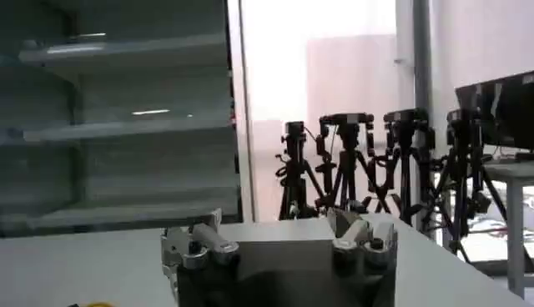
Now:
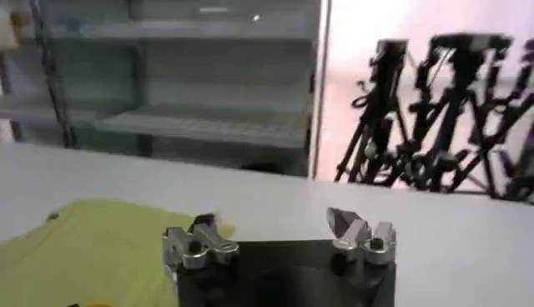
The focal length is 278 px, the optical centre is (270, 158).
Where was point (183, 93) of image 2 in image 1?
[123, 185]
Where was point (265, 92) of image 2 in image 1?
[201, 174]
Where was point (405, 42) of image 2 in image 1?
[301, 123]
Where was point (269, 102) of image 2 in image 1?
[205, 182]
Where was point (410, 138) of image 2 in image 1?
[323, 193]
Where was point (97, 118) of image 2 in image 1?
[30, 217]
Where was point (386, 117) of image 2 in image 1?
[300, 178]
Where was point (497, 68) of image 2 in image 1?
[371, 134]
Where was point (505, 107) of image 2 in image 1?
[385, 161]
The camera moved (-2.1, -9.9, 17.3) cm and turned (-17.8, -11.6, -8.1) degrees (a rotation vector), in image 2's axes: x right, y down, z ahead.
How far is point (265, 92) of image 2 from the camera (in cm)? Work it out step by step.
Same point in image 1: (201, 174)
Lens distortion: small
Corrected for the turn = (201, 174) rotated by (17.8, 11.6, 8.1) degrees = (262, 81)
Disparity in y = 81 - 92 = -11 px
Pixels from centre = 81 - 158 = -77 px
Depth = (focal length * move down - pixels from centre * move ahead) / disparity = (278 * (-9.9) - (-77) * 17.3) / (-11) = (-2752.2 - (-1332.1)) / (-11) = -1420.1 / (-11) = 129.1 cm
